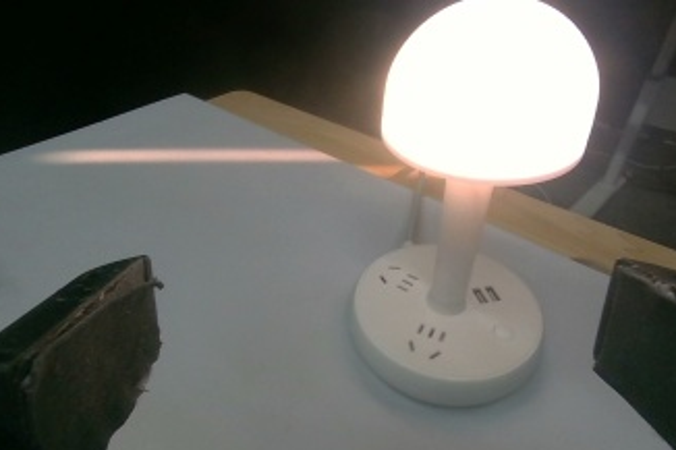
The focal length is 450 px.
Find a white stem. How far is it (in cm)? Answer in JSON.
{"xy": [467, 193], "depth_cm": 21.8}
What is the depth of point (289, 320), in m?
0.311
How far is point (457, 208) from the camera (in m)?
0.225
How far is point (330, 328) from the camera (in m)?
0.305
